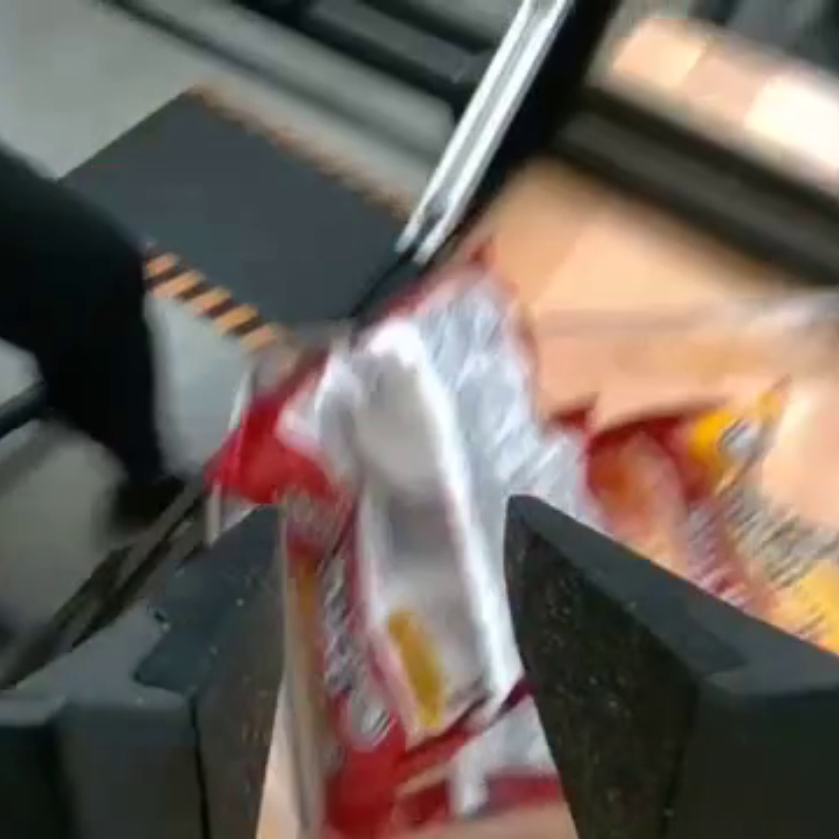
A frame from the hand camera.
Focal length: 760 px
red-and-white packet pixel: [399, 467]
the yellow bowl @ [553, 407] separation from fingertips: yellow bowl not found
